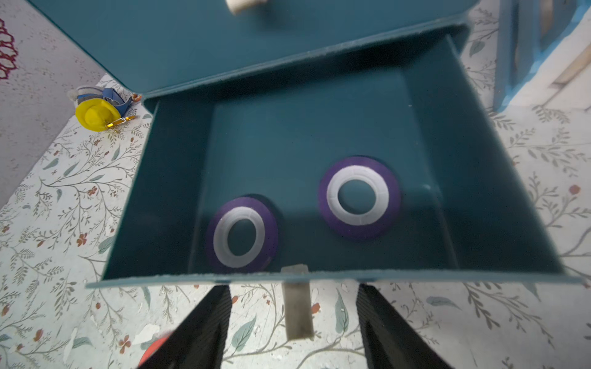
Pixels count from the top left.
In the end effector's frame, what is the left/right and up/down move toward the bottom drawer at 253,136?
Left: 1.4 in, up: 1.6 in
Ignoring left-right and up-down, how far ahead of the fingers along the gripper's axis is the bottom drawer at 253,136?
4.4 in
